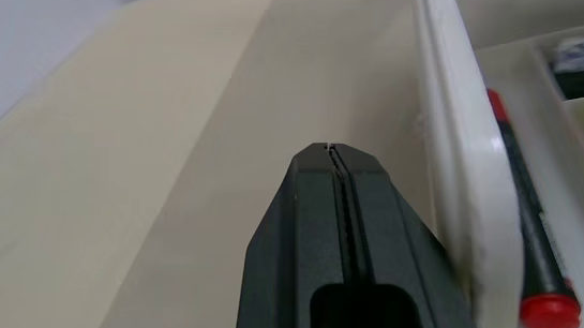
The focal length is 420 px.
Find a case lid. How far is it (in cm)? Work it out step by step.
Position in the image: (475, 196)
Edges: (428, 151), (502, 142)
Apparent size = sqrt((502 - 428)^2 + (151 - 142)^2) = 75 px
Physical size ≈ 1.3 cm
Depth = focal length * physical size / apparent size = 420 * 1.3 / 75 = 7.3 cm
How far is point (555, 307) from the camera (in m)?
0.132
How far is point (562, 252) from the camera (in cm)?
15.9
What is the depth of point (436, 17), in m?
0.109
